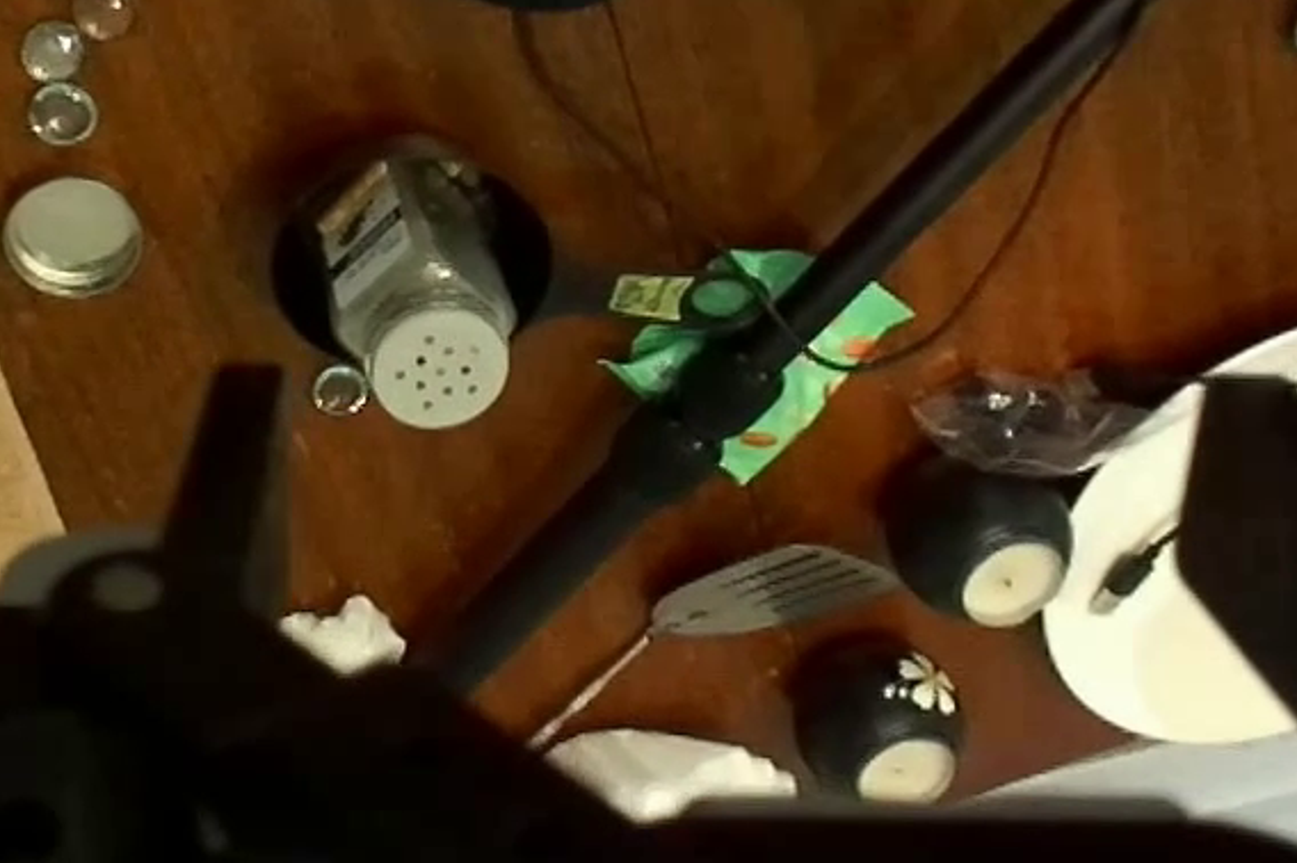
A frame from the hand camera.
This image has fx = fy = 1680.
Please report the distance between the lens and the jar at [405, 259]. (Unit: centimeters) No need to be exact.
49 cm
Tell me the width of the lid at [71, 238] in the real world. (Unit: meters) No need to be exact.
0.05 m
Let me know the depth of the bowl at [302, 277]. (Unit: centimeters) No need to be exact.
54 cm
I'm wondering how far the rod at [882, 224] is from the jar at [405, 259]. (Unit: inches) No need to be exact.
7 in
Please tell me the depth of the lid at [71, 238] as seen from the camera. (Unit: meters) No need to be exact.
0.55 m
